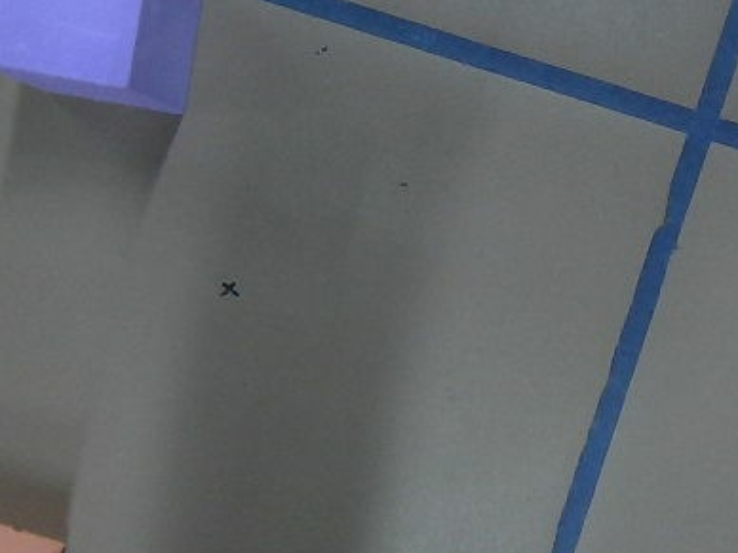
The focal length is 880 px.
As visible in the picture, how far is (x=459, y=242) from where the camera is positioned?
0.363m

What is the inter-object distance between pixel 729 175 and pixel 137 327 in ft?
0.832

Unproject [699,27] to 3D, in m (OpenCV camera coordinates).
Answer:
(0.135, -0.102, 0.349)

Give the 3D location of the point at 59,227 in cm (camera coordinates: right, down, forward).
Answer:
(-12.9, -2.1, 38.1)

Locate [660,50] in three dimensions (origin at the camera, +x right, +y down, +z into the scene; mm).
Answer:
(119, -93, 351)

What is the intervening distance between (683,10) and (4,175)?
11.44 inches

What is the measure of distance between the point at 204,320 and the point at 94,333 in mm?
47

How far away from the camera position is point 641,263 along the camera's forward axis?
0.355 meters

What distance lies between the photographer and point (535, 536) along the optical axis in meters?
0.362

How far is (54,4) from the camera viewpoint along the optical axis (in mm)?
317

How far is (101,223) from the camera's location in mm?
379

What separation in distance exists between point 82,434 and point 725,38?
0.314 meters

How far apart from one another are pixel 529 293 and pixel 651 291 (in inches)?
1.97

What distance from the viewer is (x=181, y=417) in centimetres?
37.7

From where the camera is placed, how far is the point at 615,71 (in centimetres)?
35.4

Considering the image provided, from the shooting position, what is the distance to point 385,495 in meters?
0.369

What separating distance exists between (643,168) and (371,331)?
0.131m

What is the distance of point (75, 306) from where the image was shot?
0.381 metres
